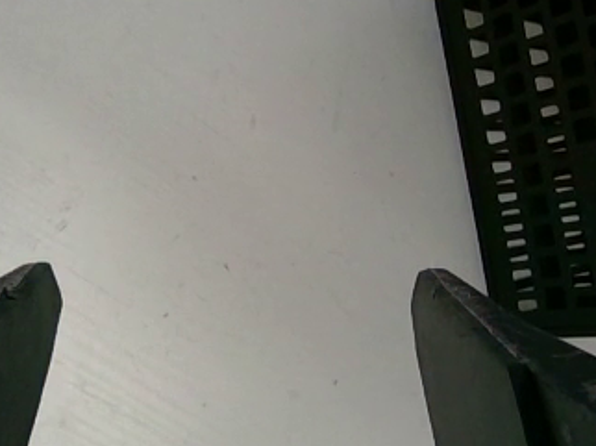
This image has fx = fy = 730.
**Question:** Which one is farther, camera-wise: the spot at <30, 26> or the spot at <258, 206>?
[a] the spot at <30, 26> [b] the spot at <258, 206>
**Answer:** b

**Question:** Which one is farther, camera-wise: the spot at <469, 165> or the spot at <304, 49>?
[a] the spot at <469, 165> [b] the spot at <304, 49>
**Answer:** a

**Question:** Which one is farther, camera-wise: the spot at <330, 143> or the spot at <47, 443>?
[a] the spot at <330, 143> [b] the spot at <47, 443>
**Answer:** a

